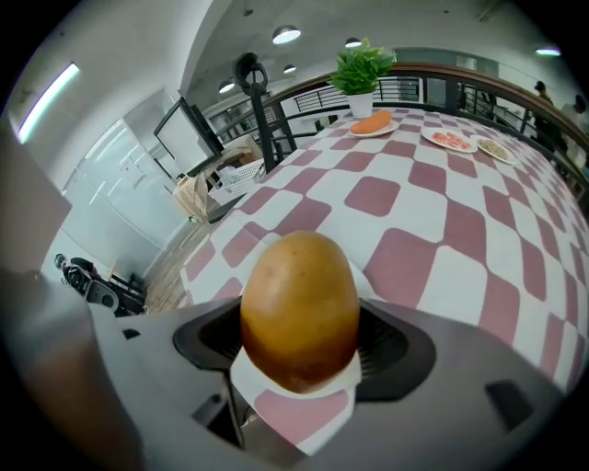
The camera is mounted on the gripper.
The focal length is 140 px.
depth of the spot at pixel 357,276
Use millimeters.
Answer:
128 mm
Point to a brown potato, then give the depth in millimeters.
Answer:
299,303, 53 mm
